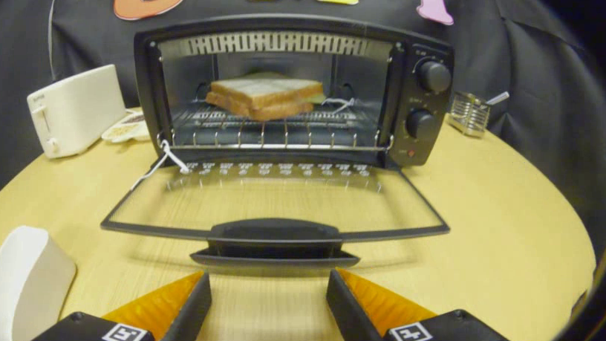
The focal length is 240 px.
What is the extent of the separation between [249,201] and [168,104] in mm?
144

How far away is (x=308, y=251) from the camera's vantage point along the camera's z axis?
0.147 metres

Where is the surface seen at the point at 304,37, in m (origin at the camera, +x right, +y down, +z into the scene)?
(0.007, -0.173, 0.237)

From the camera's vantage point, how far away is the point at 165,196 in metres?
0.220

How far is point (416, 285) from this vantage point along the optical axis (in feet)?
0.523

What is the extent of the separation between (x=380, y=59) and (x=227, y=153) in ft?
0.670

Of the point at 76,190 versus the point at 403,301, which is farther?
the point at 76,190

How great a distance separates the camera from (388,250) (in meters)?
0.190

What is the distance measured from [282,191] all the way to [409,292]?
0.162 meters

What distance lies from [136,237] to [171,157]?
0.103m

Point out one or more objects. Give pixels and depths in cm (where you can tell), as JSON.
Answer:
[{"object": "toast sandwich", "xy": [265, 96]}, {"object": "table", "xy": [494, 225]}, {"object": "wire rack", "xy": [275, 131]}, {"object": "black toaster oven", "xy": [413, 98], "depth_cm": 22.6}, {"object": "door handle", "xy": [275, 232], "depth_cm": 14.4}, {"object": "white toaster", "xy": [74, 109], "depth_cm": 25.8}]

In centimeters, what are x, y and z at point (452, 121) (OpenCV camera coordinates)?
(35.8, -13.9, 48.8)

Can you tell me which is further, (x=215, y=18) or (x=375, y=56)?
(x=375, y=56)

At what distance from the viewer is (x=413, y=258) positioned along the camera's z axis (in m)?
0.183

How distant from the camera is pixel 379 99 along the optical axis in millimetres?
246

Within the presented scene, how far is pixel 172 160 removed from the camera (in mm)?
236

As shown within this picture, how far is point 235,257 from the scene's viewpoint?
145 mm

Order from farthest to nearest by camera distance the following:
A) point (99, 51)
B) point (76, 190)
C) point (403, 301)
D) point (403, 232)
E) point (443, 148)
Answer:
1. point (99, 51)
2. point (443, 148)
3. point (76, 190)
4. point (403, 232)
5. point (403, 301)
